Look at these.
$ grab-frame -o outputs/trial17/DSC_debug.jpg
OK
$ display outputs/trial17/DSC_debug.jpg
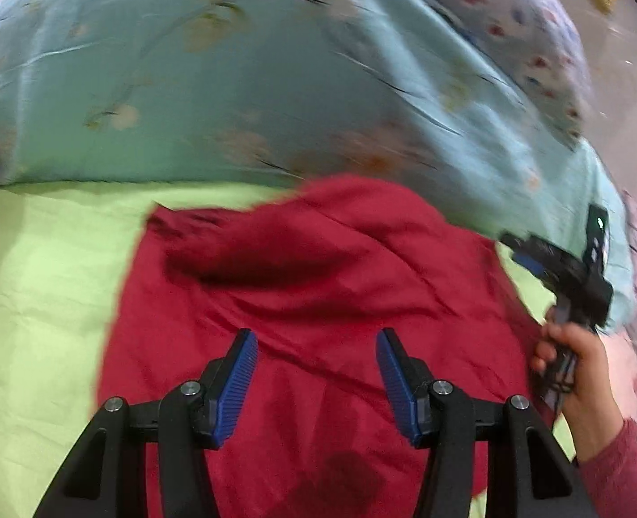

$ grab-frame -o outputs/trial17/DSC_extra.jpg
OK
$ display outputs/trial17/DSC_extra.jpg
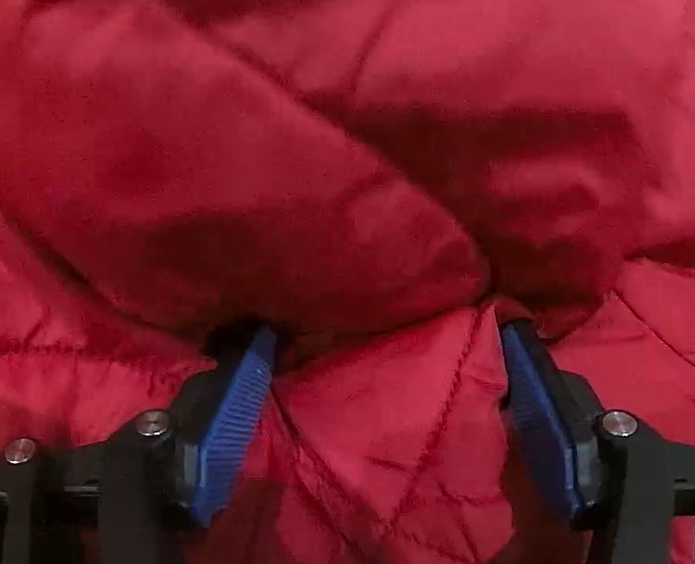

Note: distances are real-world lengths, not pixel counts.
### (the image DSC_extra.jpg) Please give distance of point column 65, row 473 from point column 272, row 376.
57 mm

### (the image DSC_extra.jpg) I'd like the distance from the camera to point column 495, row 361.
107 mm

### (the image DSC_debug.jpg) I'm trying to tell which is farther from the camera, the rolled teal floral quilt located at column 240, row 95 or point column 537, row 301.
point column 537, row 301

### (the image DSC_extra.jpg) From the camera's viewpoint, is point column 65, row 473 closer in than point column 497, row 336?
yes

